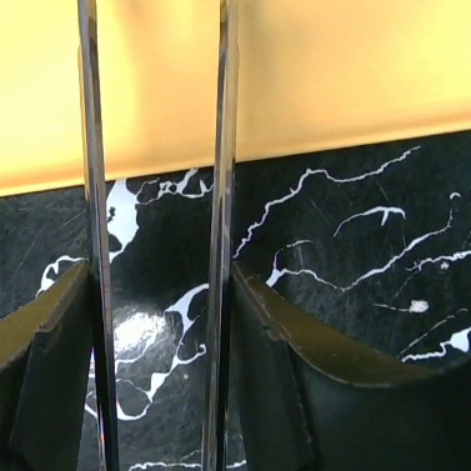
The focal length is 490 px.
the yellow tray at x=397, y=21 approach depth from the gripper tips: 8.6 centimeters
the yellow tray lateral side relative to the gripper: right
